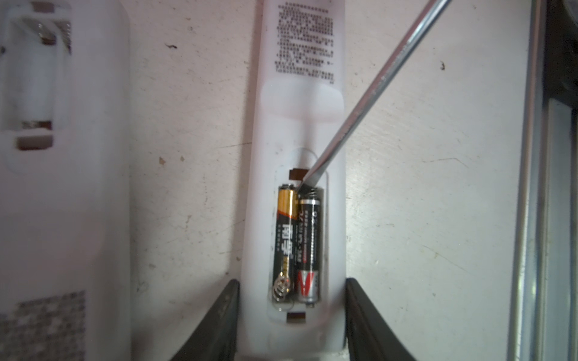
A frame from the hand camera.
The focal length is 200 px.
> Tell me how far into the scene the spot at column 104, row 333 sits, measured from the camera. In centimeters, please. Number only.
7.4
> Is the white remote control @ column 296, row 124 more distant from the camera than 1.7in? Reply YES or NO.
YES
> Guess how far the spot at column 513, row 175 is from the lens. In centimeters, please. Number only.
14.2
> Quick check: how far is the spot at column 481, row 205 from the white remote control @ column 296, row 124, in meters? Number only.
0.134
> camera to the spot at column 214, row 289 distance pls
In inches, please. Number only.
3.8
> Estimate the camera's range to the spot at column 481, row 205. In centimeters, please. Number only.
13.3
